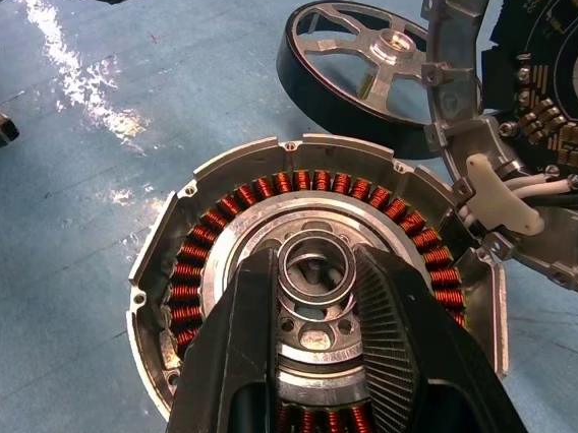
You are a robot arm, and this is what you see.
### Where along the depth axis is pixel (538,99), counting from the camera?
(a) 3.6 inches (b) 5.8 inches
(a) 3.6 inches

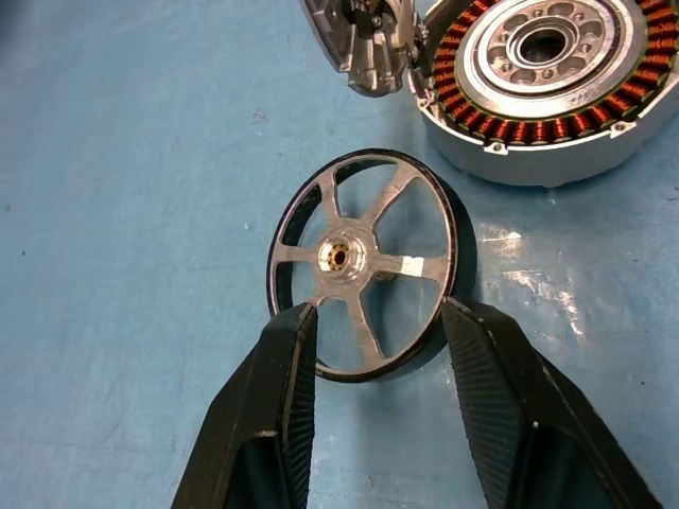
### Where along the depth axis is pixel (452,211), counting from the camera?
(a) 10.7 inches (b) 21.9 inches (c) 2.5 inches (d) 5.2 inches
(d) 5.2 inches

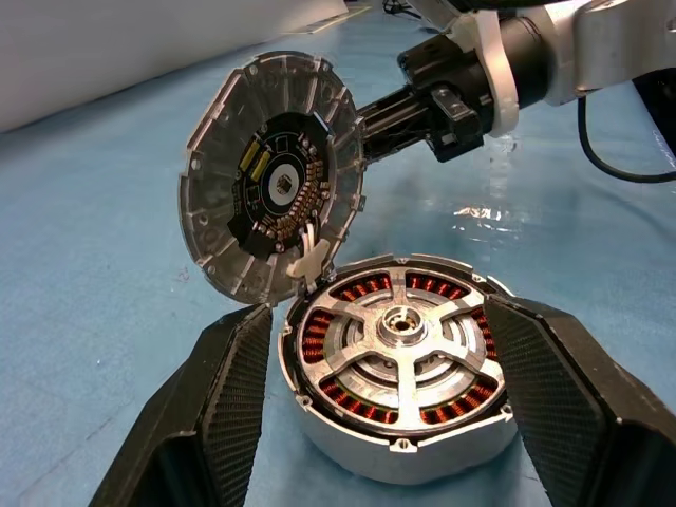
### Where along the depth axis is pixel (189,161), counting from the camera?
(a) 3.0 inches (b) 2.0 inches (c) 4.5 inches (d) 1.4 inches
(c) 4.5 inches

